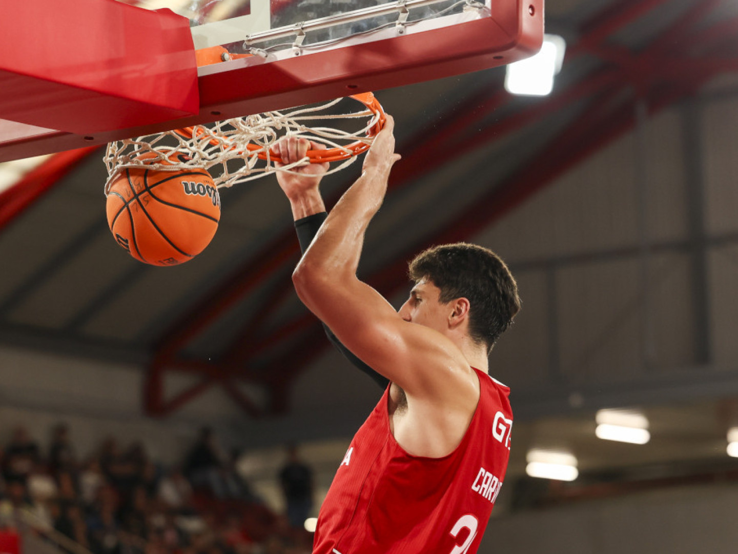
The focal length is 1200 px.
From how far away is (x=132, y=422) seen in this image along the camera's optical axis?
62.9 feet

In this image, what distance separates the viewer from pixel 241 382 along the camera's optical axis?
21133 mm

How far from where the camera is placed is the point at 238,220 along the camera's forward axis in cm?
1746

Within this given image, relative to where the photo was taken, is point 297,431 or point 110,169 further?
point 297,431

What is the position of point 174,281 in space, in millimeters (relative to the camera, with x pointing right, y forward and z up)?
(-2998, 18459, -75)

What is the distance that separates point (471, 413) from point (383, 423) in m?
0.26

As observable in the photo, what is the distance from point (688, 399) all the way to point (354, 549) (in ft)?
44.2

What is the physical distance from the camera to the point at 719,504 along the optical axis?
1797cm

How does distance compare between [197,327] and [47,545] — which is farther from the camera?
[197,327]

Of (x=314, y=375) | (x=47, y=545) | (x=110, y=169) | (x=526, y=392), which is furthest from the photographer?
(x=314, y=375)

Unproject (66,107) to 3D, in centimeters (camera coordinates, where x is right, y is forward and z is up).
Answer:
(-85, 338, 48)

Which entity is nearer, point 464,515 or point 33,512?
point 464,515

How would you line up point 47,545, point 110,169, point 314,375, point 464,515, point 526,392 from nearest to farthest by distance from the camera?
point 464,515
point 110,169
point 47,545
point 526,392
point 314,375

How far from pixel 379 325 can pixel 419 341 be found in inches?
4.8

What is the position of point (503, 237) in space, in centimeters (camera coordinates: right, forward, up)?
(209, 1863, 62)

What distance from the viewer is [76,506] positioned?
48.6ft

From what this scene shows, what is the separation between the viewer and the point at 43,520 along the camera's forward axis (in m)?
14.5

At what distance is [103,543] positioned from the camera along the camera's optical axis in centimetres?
1447

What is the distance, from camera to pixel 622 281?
1754 cm

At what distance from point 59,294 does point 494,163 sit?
682 centimetres

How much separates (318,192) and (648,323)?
13.3 m

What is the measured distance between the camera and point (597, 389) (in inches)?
659

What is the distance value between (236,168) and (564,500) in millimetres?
16689
